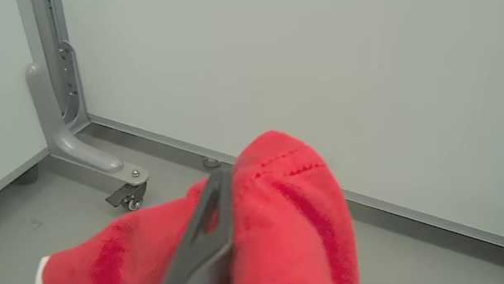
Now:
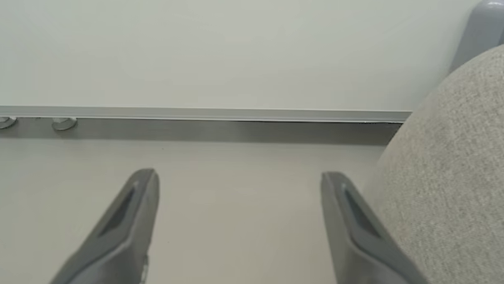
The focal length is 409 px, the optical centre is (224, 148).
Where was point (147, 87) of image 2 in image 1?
[341, 172]
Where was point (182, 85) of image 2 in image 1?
[369, 178]
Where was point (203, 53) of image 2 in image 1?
[396, 161]
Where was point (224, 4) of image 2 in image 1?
[427, 134]
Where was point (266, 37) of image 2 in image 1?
[451, 164]
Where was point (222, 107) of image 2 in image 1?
[394, 202]
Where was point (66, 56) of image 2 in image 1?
[291, 135]
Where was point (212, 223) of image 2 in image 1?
out of view
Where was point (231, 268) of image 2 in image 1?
out of view
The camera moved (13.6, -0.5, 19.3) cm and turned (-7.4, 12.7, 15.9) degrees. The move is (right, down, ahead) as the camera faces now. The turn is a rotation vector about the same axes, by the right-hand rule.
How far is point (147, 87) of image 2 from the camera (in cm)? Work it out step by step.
Same point in image 1: (341, 172)
Lens distortion: small
Without the rotation = (341, 172) rotated by (7.4, -12.7, -15.9) degrees = (243, 100)
Parallax in x = 243 - 147 = 96 px
Pixels from centre = 243 - 224 = 19 px
Depth = (focal length * move right - pixels from centre * move ahead) / parallax = (409 * 13.6 - 19 * 19.3) / 96 = (5562.4 - 366.7) / 96 = 5195.7 / 96 = 54.1 cm
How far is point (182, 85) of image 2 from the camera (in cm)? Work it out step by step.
Same point in image 1: (369, 178)
Lens distortion: small
Without the rotation = (369, 178) rotated by (7.4, -12.7, -15.9) degrees = (270, 99)
Parallax in x = 270 - 182 = 88 px
Pixels from centre = 270 - 224 = 46 px
Depth = (focal length * move right - pixels from centre * move ahead) / parallax = (409 * 13.6 - 46 * 19.3) / 88 = (5562.4 - 887.8) / 88 = 4674.6 / 88 = 53.1 cm
